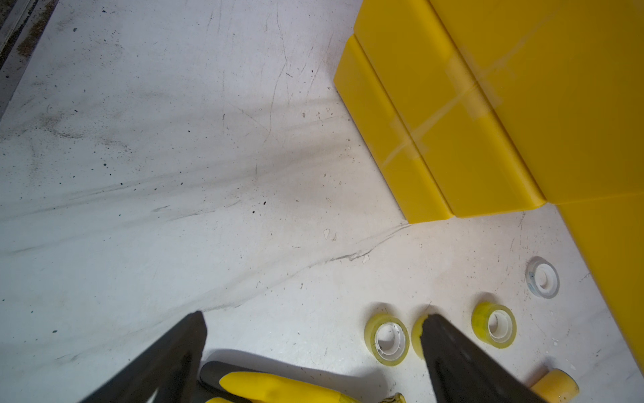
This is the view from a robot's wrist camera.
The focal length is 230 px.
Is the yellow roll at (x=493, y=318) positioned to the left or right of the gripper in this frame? right
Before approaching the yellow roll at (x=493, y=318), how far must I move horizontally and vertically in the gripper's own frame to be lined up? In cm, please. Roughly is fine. right: 23 / down: 17
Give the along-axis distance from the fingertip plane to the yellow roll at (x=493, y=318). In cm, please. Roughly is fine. 13
